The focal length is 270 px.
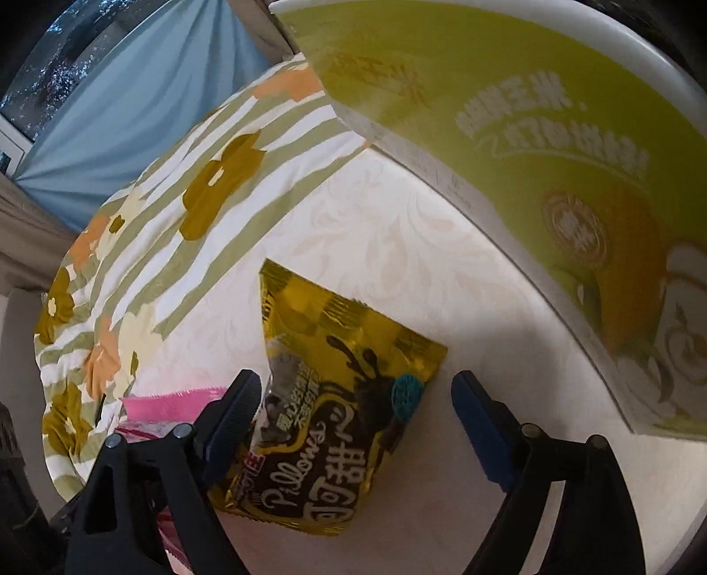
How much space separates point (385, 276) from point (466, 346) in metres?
0.048

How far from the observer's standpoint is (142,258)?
0.476 m

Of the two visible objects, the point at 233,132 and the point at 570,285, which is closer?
the point at 570,285

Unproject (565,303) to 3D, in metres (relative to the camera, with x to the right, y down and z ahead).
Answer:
(0.082, 0.001, 0.082)

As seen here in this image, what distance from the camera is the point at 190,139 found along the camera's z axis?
55.8 centimetres

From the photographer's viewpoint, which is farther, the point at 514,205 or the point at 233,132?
the point at 233,132

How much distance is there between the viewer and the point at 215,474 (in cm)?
6.0

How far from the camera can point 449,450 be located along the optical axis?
0.097 m

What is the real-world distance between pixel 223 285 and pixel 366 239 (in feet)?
0.293

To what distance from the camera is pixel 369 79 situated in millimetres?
84

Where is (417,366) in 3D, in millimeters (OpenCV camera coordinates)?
(26, 26, 106)

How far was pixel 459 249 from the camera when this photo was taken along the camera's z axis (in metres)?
0.120

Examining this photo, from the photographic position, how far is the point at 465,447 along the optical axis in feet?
0.315

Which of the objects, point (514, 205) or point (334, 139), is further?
point (334, 139)

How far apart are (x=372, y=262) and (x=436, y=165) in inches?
2.13

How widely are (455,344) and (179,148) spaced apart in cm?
84.4

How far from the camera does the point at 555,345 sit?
0.093 meters
